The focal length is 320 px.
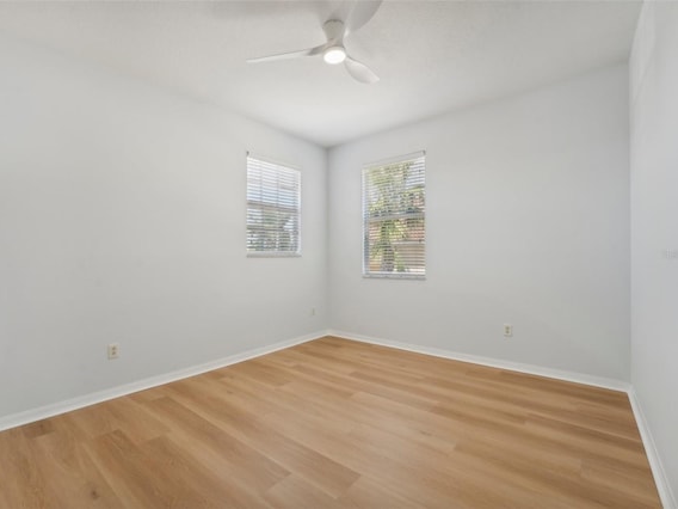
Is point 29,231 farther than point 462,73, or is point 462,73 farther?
point 462,73

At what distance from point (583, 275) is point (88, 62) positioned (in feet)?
14.7

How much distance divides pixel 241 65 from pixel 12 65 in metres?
1.56

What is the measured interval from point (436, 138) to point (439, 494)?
11.1 ft

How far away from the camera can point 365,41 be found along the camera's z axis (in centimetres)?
238

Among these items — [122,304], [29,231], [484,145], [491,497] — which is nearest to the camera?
[491,497]

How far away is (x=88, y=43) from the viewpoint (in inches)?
89.6

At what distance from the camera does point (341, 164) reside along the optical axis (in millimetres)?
4637

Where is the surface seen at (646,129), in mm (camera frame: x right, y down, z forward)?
(1886, -771, 2108)

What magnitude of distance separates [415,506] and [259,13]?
2.85m

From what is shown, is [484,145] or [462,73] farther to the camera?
[484,145]

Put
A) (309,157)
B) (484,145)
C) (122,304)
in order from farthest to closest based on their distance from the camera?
(309,157) → (484,145) → (122,304)

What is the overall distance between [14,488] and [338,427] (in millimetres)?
1702

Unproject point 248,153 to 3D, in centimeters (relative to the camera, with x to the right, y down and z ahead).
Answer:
(-105, -117, 369)

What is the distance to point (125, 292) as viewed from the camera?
105 inches

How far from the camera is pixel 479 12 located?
7.02 feet

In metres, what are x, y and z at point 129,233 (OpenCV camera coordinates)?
(-1.81, -0.18, 2.69)

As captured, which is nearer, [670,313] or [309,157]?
[670,313]

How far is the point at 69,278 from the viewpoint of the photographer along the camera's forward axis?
2347 millimetres

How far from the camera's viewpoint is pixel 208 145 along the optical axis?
3.29 meters

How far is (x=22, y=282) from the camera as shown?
7.00ft

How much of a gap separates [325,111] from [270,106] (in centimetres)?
60

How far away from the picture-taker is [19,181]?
84.0 inches
